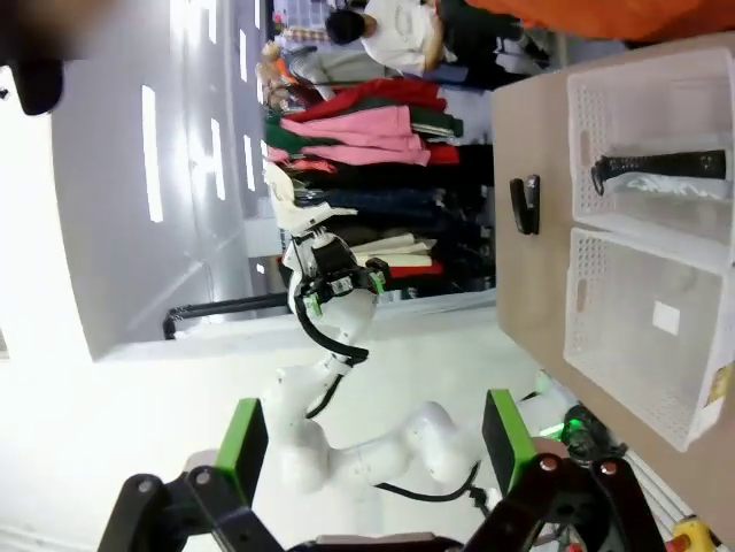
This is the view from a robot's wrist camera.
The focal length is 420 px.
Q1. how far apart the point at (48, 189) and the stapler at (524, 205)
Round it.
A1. 211 centimetres

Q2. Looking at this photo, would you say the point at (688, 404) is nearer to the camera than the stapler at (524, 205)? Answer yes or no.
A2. yes

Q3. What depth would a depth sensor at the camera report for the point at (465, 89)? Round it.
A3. 215 centimetres

